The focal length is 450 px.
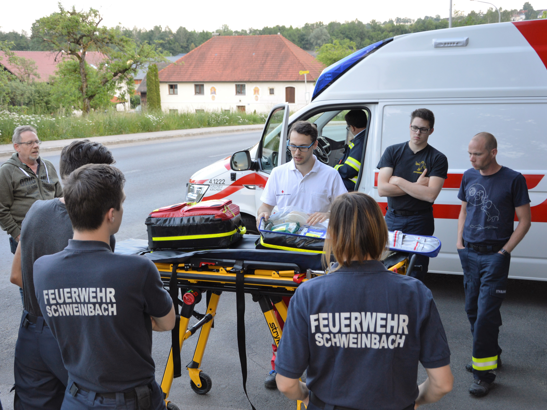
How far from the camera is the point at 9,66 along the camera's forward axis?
164 ft

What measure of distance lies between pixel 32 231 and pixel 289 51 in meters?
53.8

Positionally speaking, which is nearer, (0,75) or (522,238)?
(522,238)

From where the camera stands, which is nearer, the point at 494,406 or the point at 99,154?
the point at 99,154

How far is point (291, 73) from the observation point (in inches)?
2015

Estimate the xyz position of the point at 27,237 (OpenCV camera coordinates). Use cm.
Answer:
(-127, 17, 230)

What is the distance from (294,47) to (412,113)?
179 feet

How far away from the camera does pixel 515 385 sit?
3523 millimetres

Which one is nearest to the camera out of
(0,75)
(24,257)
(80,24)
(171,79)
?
(24,257)

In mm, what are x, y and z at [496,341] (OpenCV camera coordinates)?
(1749, 1072, 3482)

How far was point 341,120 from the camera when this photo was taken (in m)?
7.26

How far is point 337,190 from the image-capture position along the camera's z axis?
3781mm

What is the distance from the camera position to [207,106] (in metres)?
56.0

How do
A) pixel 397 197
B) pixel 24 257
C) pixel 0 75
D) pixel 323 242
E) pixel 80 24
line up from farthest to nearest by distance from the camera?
1. pixel 80 24
2. pixel 0 75
3. pixel 397 197
4. pixel 323 242
5. pixel 24 257

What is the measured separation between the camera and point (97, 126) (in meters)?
22.8

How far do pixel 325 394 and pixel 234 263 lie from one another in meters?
1.28

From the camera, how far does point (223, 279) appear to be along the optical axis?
2.85 m

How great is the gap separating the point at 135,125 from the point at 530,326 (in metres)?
23.2

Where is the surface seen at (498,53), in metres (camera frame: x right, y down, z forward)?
(2.21, -1.49, 4.36)

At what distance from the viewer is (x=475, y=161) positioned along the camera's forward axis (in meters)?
3.44

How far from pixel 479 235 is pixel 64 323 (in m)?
3.02

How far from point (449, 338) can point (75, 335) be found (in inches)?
139

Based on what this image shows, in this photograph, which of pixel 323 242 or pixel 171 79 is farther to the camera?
pixel 171 79
